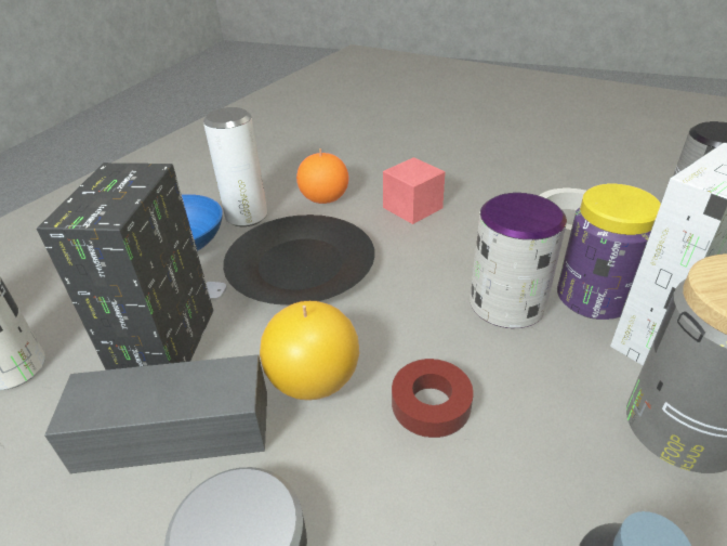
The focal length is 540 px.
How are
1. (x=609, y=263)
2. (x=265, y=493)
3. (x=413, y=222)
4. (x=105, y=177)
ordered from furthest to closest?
1. (x=413, y=222)
2. (x=609, y=263)
3. (x=105, y=177)
4. (x=265, y=493)

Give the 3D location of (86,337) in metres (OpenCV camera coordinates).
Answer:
(-0.267, 0.062, 0.521)

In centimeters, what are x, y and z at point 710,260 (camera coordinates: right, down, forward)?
(22.8, -0.8, 35.1)

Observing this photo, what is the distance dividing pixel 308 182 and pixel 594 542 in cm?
50.3

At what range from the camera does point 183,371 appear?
41.6cm

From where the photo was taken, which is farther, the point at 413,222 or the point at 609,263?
the point at 413,222

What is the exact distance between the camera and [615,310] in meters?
0.500

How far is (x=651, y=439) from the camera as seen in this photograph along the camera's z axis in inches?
15.37

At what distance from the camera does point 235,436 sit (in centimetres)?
39.8

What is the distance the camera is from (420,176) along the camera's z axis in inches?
25.26

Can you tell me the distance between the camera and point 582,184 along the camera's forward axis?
2.361ft

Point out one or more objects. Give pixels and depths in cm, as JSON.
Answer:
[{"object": "jar", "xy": [606, 249], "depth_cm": 46.2}, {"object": "block", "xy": [413, 190], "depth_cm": 62.6}]

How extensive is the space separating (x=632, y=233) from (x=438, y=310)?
18.7 cm

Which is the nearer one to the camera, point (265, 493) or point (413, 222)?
point (265, 493)

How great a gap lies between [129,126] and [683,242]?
272.1 cm

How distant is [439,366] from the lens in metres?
0.450

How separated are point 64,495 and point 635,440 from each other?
42.8cm

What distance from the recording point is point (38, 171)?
89.72 inches
